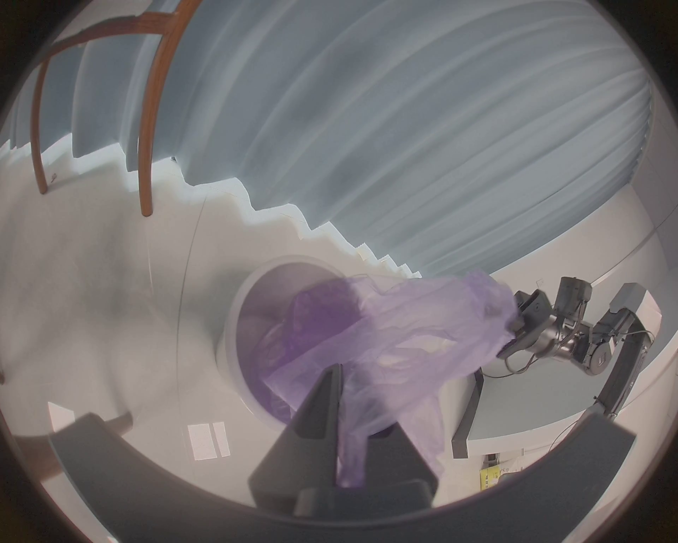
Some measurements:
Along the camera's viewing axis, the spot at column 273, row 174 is 41.9 cm out.
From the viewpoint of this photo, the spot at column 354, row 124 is 38.1 cm away.
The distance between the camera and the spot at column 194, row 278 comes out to 33.7 cm.
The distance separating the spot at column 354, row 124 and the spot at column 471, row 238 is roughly 91.5 cm.
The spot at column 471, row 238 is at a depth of 90.4 cm.
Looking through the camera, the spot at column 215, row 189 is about 46.0 cm away.
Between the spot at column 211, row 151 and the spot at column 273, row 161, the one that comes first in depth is the spot at column 211, row 151.
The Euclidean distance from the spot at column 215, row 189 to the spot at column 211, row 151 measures 16.0 cm.
